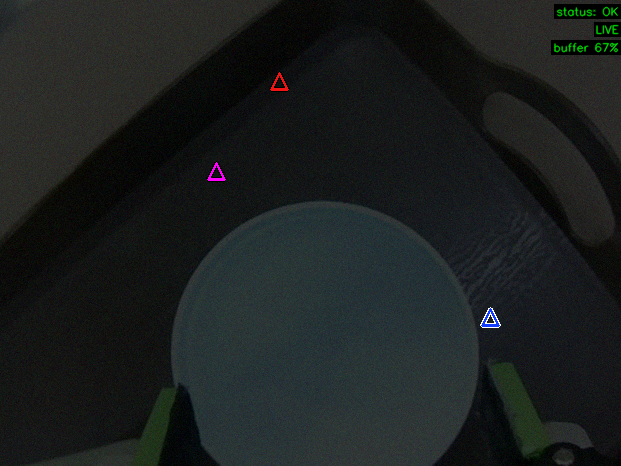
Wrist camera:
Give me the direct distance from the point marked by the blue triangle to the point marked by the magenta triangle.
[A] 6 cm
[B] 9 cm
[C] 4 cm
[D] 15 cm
D

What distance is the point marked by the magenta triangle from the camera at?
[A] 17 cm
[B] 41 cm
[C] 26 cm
C

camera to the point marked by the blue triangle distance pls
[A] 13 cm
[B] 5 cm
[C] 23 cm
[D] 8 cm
C

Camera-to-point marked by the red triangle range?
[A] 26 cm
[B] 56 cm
A

